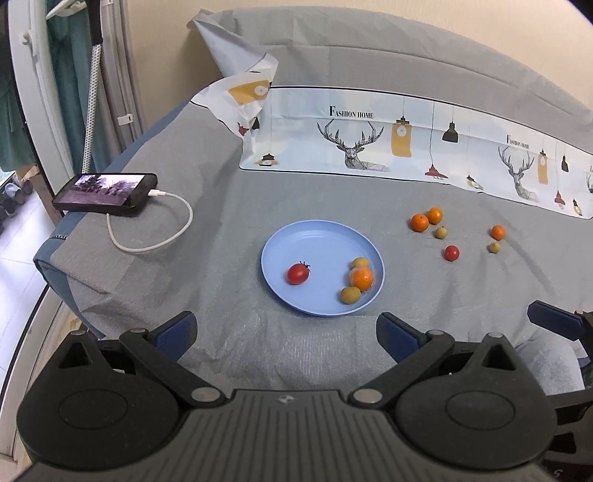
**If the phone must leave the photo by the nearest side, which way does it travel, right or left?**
Left

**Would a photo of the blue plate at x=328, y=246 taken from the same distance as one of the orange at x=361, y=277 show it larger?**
Yes

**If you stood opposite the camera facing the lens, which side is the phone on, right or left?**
Right

